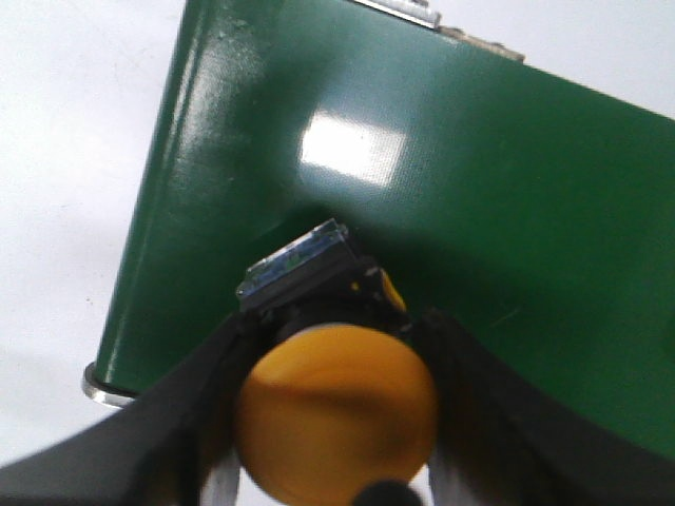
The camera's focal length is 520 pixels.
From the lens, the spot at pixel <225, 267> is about 7.0 in away.
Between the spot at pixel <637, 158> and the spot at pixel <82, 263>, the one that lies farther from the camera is the spot at pixel <82, 263>.
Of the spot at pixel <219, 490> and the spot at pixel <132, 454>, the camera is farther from the spot at pixel <219, 490>.
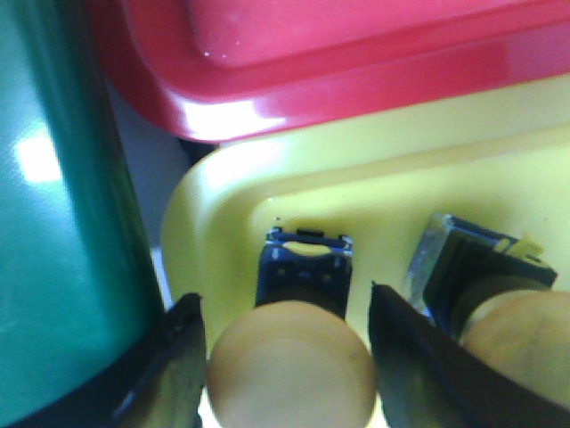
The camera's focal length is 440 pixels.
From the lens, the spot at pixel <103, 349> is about 4.3 in away.
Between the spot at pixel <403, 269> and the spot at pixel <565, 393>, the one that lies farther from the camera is the spot at pixel <403, 269>.
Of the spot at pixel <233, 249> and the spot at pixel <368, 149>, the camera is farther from the spot at pixel <233, 249>.
